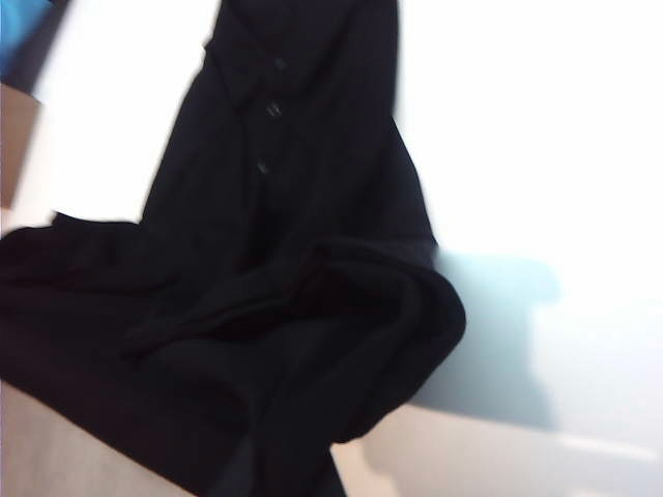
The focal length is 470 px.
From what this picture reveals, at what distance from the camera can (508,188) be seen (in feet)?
0.87

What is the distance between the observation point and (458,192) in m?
0.28

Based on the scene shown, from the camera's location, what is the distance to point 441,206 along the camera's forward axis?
286 mm

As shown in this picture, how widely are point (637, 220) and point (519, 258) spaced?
0.184 ft

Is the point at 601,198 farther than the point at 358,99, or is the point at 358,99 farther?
the point at 358,99

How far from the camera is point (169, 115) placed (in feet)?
1.63

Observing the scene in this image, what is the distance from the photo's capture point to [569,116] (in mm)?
252

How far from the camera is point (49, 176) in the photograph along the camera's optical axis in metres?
0.66

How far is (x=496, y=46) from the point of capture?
0.28 metres

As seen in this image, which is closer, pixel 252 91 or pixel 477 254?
pixel 477 254

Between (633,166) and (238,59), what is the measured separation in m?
0.33

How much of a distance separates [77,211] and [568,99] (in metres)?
0.55

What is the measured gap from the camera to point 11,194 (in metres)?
0.73

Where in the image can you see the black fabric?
[281,310]

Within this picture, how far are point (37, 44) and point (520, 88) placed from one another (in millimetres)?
825

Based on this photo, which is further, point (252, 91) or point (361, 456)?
point (252, 91)

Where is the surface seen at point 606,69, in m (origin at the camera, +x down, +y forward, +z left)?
(-0.092, 0.246, -0.140)

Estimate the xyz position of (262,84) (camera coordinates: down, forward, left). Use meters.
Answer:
(-0.140, 0.406, 0.064)
